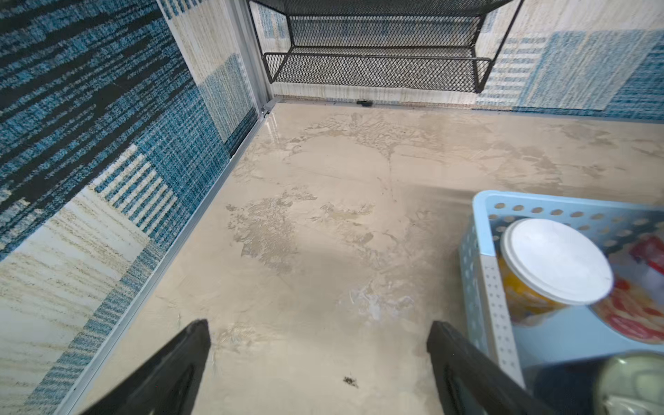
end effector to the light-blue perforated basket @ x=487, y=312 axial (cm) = 4.7
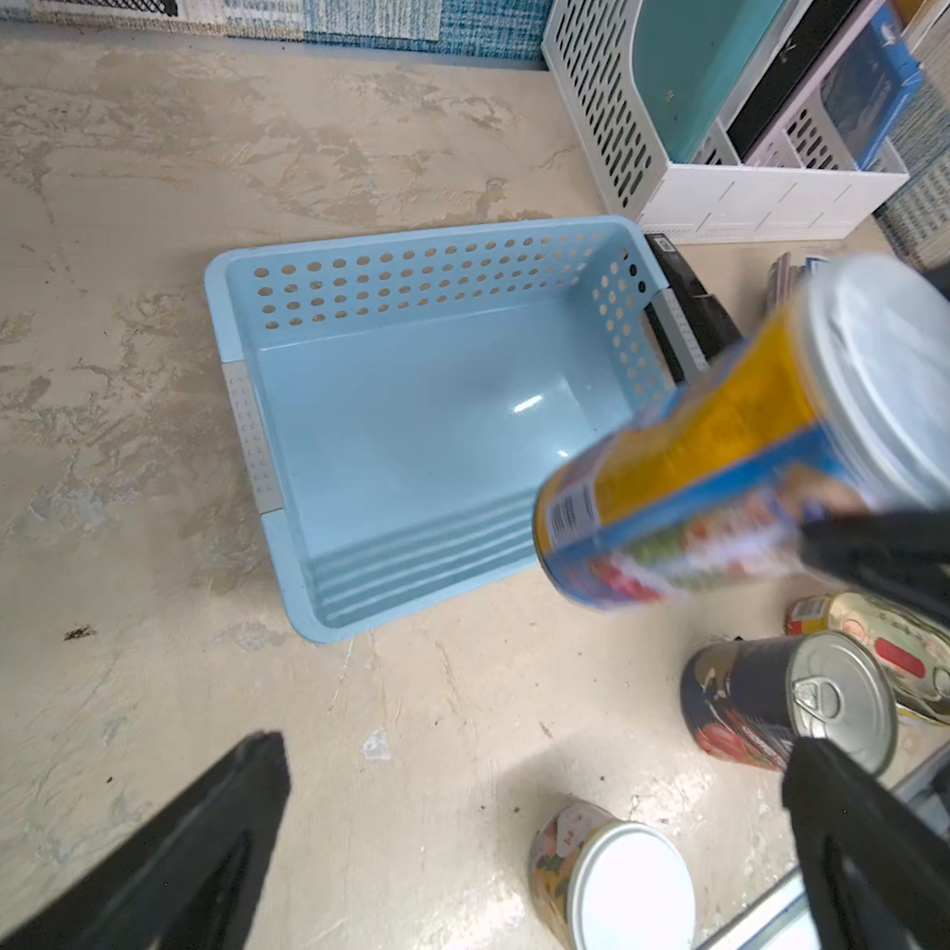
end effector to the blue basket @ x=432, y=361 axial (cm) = 32.3
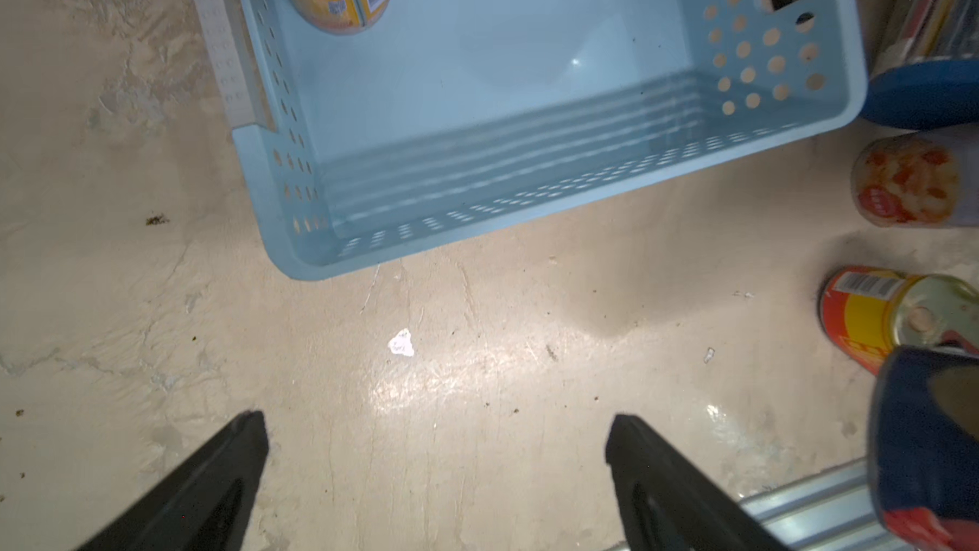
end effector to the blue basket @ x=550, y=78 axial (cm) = 19.8
